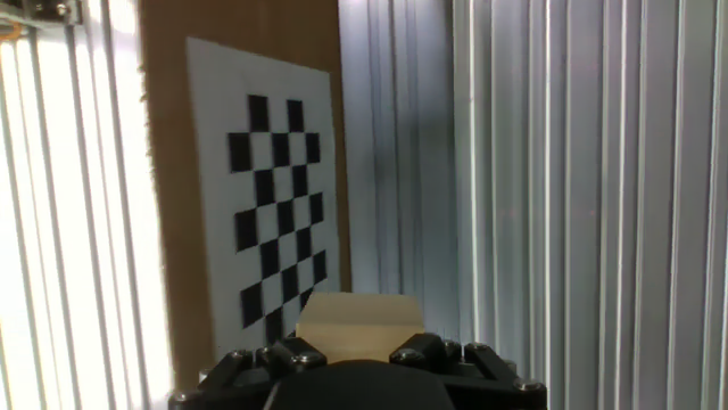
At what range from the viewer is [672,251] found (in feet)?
1.89

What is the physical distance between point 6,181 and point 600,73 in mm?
652

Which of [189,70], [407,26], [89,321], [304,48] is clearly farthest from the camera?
[89,321]

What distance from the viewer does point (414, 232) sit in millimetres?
575

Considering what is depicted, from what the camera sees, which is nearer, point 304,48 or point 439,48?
point 304,48

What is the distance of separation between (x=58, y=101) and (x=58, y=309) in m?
0.23

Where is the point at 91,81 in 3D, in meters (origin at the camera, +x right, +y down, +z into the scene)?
(-0.293, -0.126, 0.549)

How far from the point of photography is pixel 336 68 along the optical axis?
0.54m

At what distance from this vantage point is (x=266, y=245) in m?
0.41

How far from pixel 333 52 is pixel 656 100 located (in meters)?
0.35

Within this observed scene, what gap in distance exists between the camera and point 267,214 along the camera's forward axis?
41.1 centimetres

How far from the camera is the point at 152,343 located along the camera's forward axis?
0.59 meters

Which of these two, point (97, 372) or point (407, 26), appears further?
point (97, 372)

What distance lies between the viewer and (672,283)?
58.2 centimetres

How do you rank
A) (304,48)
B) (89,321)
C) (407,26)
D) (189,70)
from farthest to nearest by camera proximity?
1. (89,321)
2. (407,26)
3. (304,48)
4. (189,70)

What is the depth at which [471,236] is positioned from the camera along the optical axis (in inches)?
22.67

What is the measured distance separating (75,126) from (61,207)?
90 millimetres

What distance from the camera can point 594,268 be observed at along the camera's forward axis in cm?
58.1

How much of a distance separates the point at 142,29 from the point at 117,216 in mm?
334

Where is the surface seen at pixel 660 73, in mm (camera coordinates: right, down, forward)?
(313, -136, 552)

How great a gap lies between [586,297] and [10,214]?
64.7cm

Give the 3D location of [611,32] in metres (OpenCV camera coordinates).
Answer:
(0.259, -0.178, 0.547)

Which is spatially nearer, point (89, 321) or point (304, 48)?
point (304, 48)
